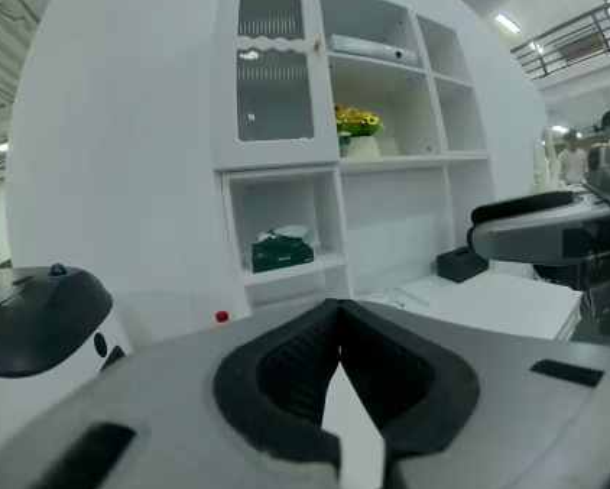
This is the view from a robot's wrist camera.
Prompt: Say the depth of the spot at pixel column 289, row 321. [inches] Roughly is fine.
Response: Close to 4 in.

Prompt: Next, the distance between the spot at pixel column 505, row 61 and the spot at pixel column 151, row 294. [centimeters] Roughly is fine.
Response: My estimate is 275 cm.

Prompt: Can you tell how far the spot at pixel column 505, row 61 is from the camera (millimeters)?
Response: Approximately 937 mm.

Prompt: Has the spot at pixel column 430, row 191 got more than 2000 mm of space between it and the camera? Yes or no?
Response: No

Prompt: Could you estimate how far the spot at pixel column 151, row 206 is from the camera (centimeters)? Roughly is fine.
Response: 65 cm.

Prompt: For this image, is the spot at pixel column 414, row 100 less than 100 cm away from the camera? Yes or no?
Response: Yes

